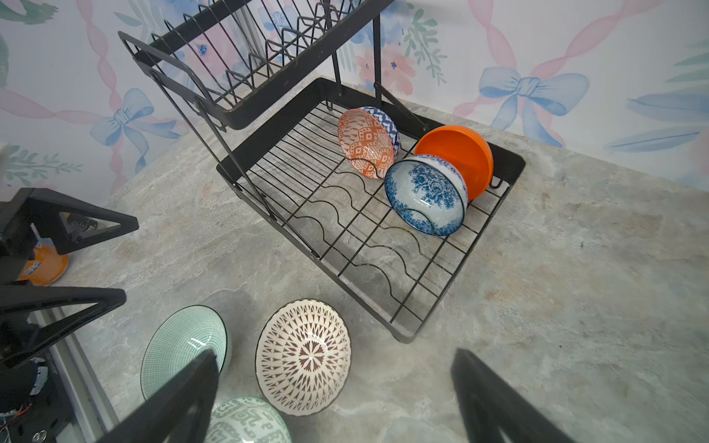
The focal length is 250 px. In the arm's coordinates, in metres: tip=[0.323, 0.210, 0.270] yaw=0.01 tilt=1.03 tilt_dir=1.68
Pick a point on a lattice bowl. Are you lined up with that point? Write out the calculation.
Lattice bowl: pixel (302, 356)
Where the gripper would land if lowered vertically: (365, 380)
Offset right in the image ≈ -0.080 m
Offset up in the image ≈ 0.026 m
Image right, in the arm's axes = (cos(yaw), sin(yaw)) = (cos(0.01), sin(0.01)) = (1.000, 0.010)
Image up, in the arm's axes = (-sin(yaw), cos(yaw)) = (-0.010, 1.000)
Move = offset right × image right + offset up × image up = -0.080 × (1.000, 0.010) + 0.026 × (-0.010, 1.000) = (-0.080, 0.025) m
New position = tip + move = (0.323, 0.210) + (-0.080, 0.025) = (0.243, 0.235) m
Distance to move = √((-0.080)² + 0.025²) = 0.084 m
Lined up (within 0.02 m)? 0.084 ≥ 0.02, so no
